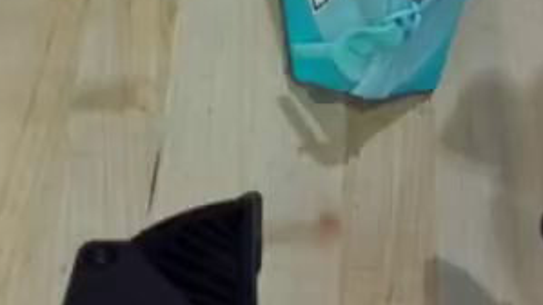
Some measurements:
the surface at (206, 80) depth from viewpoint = 34 cm
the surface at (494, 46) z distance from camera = 36 cm
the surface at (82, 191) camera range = 31 cm
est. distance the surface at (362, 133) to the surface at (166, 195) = 10 cm
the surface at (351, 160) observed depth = 33 cm
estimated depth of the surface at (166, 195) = 31 cm
